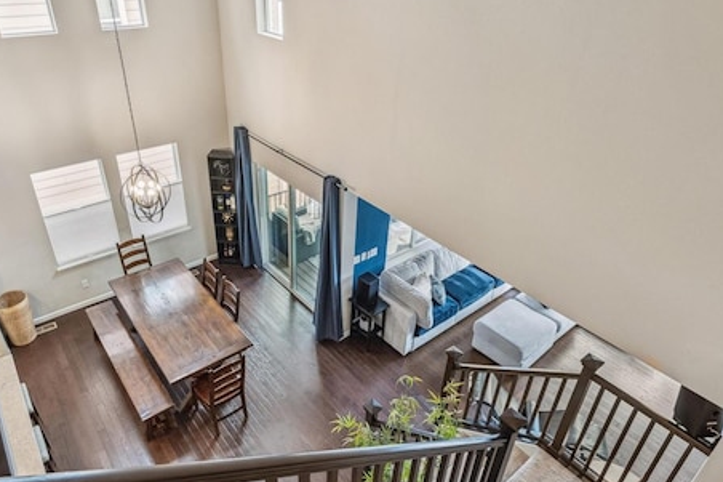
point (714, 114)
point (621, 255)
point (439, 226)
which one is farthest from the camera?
point (439, 226)

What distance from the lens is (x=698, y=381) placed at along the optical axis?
3057 millimetres

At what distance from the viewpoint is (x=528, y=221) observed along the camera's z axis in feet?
11.6

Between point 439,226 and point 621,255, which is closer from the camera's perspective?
point 621,255

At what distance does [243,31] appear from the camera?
5.59 m

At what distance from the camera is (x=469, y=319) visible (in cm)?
719

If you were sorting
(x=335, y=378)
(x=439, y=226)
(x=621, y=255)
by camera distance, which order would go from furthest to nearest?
(x=335, y=378)
(x=439, y=226)
(x=621, y=255)

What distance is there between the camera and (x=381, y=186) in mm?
4651

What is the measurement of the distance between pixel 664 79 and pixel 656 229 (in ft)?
2.76

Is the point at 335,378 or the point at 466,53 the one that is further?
the point at 335,378

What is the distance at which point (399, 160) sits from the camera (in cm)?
434

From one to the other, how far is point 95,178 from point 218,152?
158 cm

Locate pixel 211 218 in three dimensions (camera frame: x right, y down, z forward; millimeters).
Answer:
(-2252, -342, 7237)

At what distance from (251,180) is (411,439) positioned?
169 inches

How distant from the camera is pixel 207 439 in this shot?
16.3ft

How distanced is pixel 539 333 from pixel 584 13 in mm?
4513

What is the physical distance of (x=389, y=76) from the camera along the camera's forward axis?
4096 mm

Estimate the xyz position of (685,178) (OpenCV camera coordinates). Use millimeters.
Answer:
(1742, -342, 2736)

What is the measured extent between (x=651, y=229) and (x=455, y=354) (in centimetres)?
161

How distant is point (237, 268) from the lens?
7393 millimetres

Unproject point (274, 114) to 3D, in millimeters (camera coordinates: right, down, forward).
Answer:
(-1035, -1494, 5680)

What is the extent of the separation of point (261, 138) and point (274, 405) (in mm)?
3177

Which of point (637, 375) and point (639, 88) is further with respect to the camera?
point (637, 375)
